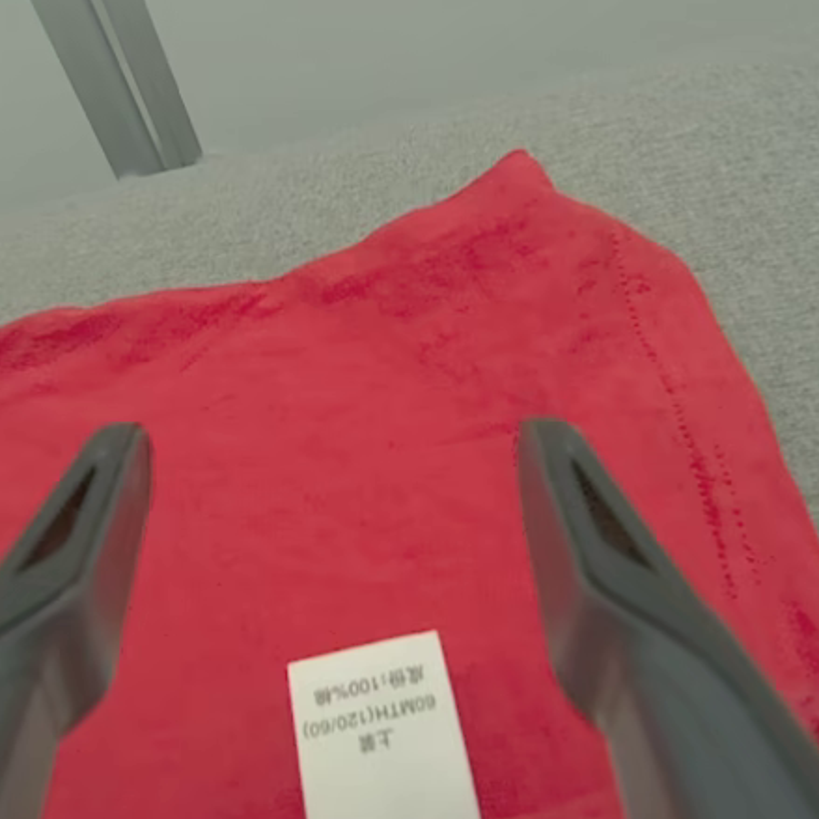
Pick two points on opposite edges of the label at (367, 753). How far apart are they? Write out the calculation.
Physical span ≈ 2.7 cm
Endpoints: (299, 767), (462, 735)
Span in pixels = sqrt((462 - 299)^2 + (767 - 735)^2) = 166 px
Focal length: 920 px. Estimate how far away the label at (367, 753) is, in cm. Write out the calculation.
Depth = focal length * physical span / span in pixels = 920 * 2.7 / 166 = 15.0 cm
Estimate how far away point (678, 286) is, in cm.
21.5
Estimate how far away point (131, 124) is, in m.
0.71
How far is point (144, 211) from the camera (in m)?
0.36
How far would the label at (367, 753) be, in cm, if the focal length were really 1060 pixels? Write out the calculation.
Depth = focal length * physical span / span in pixels = 1060 * 2.7 / 166 = 17.2 cm
